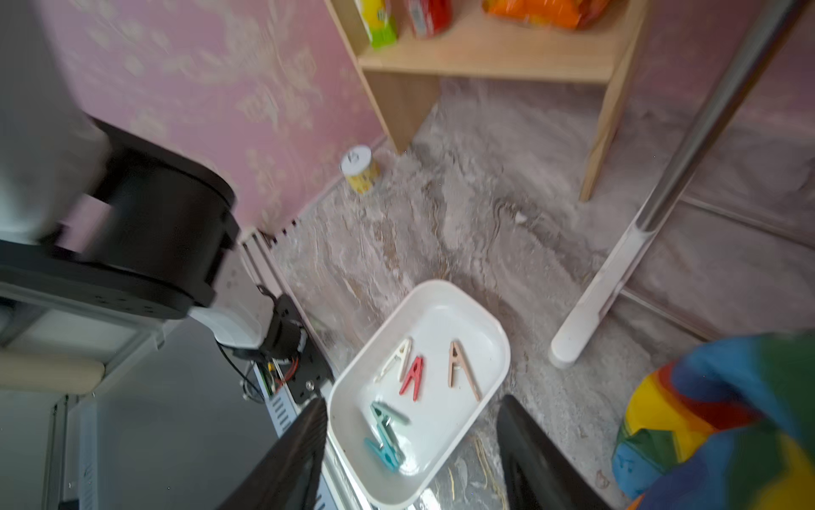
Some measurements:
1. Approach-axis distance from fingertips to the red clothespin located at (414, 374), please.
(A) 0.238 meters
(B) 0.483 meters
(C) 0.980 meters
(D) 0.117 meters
A
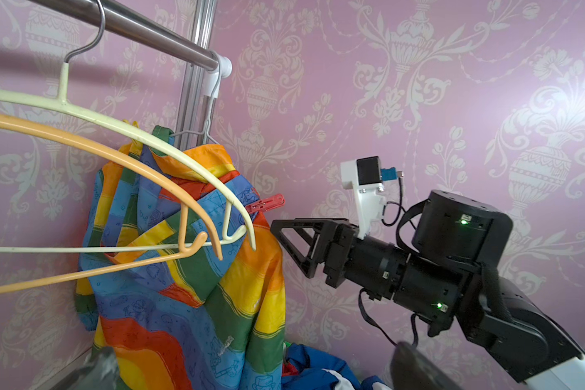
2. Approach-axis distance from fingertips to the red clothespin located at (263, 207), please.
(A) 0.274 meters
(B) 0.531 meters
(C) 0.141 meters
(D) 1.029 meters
A
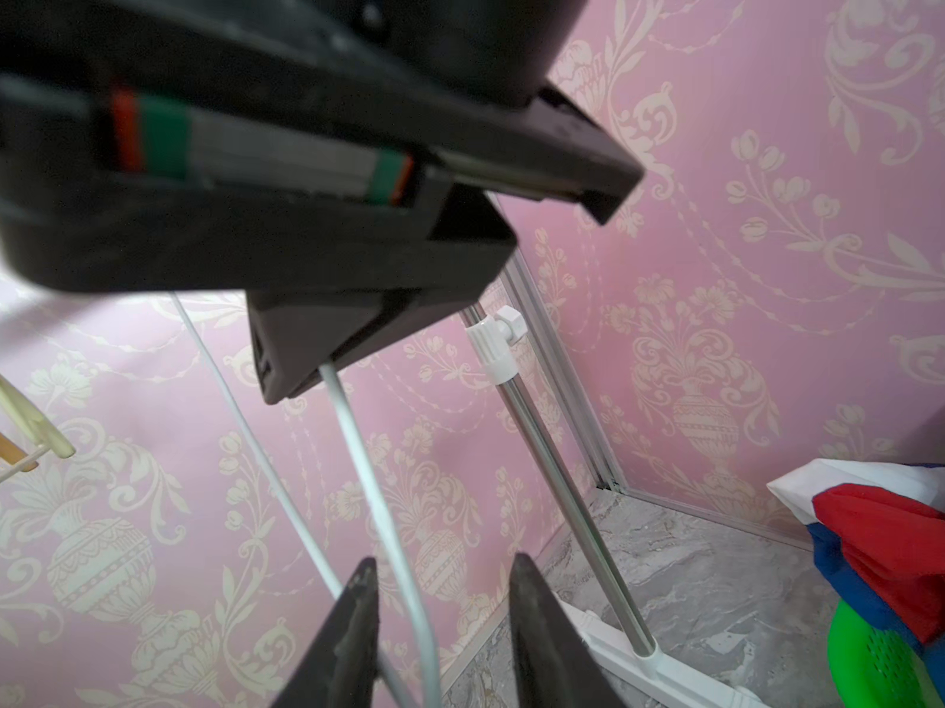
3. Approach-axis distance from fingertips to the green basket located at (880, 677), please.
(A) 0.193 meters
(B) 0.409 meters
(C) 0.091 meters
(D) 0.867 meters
C
